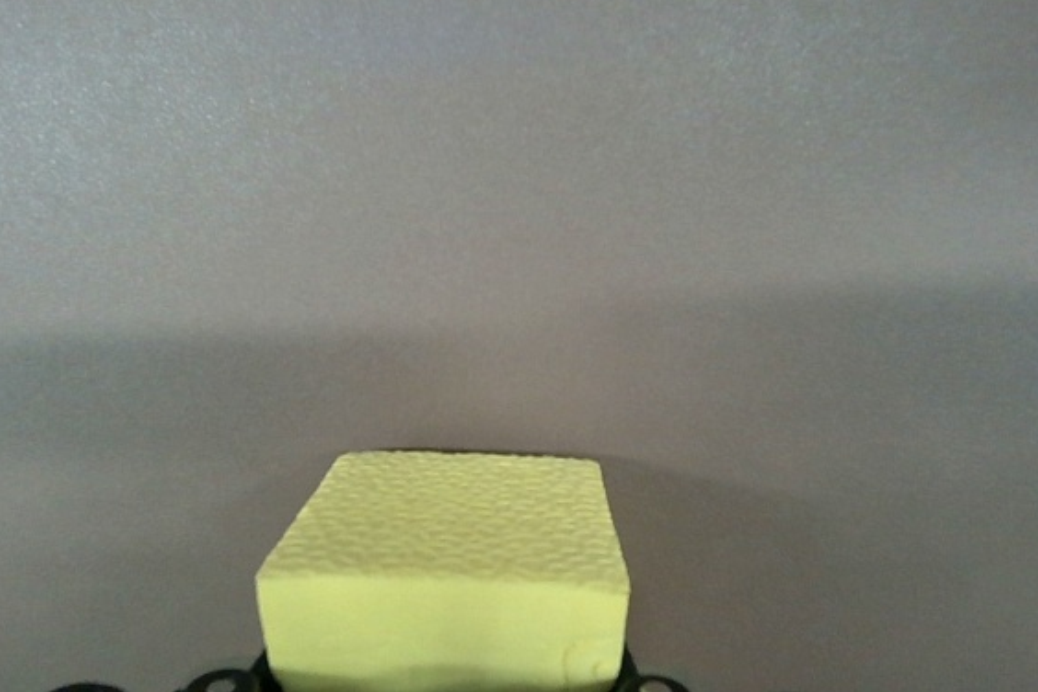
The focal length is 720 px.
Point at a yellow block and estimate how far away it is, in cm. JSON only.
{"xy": [446, 591], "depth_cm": 11.5}
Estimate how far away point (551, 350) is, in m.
0.17
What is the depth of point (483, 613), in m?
0.12
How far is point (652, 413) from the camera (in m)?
0.17
